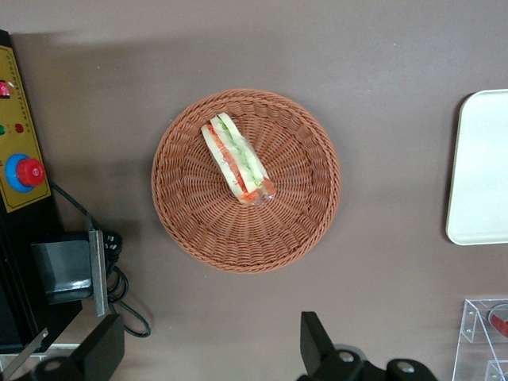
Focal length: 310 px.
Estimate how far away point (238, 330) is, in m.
0.61
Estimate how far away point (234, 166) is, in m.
0.42
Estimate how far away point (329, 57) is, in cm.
47.8
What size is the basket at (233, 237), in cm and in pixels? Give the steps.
True size ≈ 29.1 cm
Edge pixels: (152, 180), (340, 180)
Apparent size = 340 − 152 = 188 px
